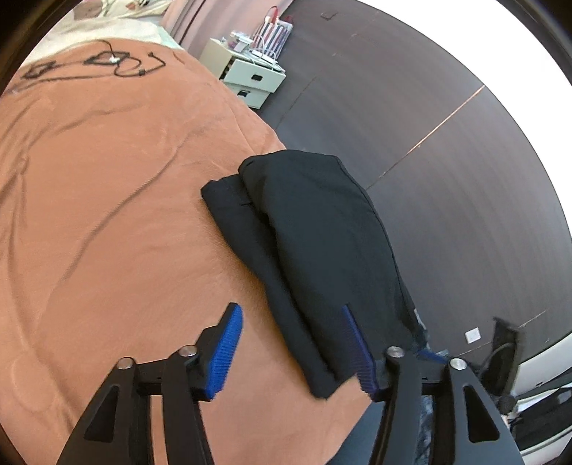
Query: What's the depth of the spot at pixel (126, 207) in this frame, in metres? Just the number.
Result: 0.202
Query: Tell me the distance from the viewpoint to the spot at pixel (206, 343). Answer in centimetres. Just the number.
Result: 8.2
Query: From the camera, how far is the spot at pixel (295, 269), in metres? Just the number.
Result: 0.228
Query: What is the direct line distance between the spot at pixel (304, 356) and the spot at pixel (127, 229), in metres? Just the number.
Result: 0.228
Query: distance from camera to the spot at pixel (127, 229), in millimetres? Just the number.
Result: 192
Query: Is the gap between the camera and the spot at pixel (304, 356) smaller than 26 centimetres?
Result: yes
